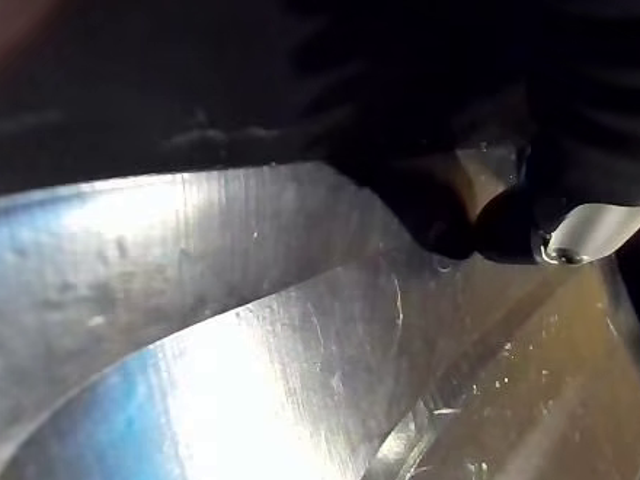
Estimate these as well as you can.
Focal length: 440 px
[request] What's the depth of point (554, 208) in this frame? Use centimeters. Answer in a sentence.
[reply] From the lens, point (554, 208) is about 9 centimeters away.
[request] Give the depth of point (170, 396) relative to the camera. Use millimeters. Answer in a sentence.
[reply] Point (170, 396) appears at a camera distance of 82 millimeters.
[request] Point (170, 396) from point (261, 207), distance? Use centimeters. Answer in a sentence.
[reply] The estimated distance from point (261, 207) to point (170, 396) is 4 centimeters.
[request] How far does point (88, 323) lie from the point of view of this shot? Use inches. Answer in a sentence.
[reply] Point (88, 323) is at a depth of 4 inches.
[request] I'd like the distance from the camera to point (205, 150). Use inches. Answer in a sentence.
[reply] Seen from the camera, point (205, 150) lies at a depth of 4 inches.
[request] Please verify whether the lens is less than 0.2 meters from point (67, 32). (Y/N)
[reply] Y
